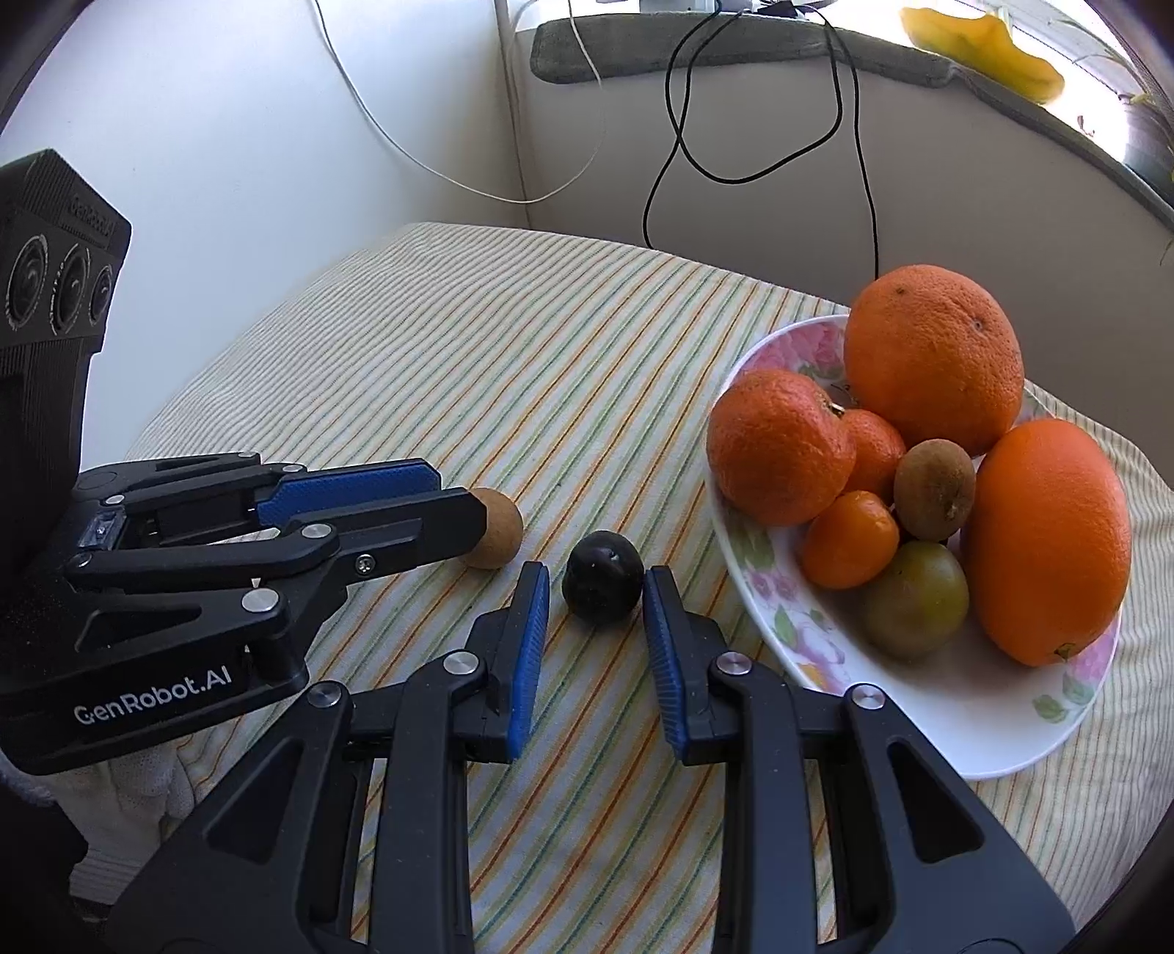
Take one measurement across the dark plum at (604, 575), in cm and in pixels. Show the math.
Physical size ≈ 2.6 cm
Edge pixels: (589, 622), (618, 534)
Size in pixels = √((618 - 589)² + (622 - 534)²) = 93 px
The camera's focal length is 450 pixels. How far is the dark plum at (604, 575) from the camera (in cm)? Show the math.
Depth = focal length · physical size / size in pixels = 450 · 2.6 / 93 = 12.6 cm
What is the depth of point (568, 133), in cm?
39.9
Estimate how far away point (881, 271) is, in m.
0.342
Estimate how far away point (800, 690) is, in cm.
7.2
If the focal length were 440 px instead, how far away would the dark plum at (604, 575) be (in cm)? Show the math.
Depth = focal length · physical size / size in pixels = 440 · 2.6 / 93 = 12.3 cm
